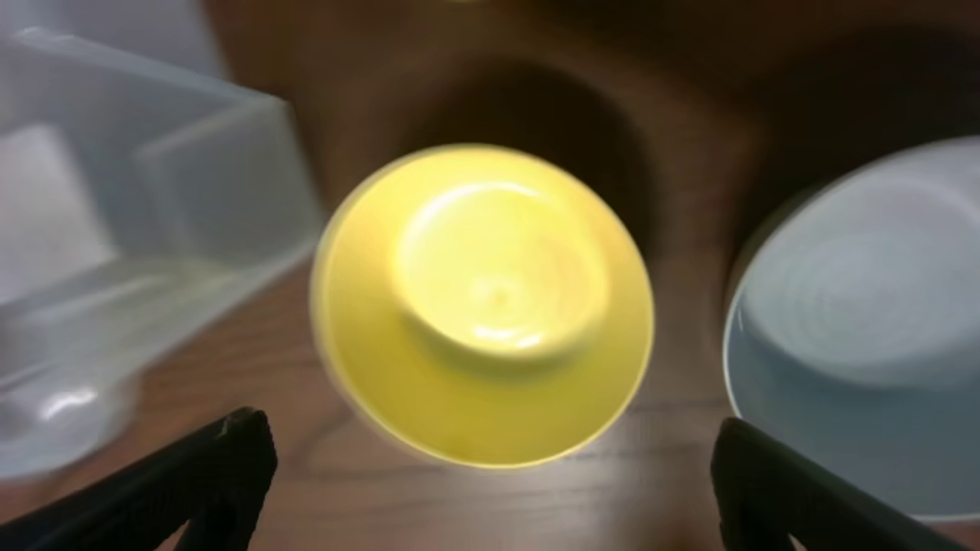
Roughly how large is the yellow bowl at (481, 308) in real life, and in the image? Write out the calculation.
Real size ~ 12.1 cm
Opposite edges: (361, 185), (603, 427)
Size in the image = sqrt((603 - 361)**2 + (427 - 185)**2) = 342 px
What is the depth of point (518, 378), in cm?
21.9
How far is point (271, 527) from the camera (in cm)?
28.2
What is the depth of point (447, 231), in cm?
21.0
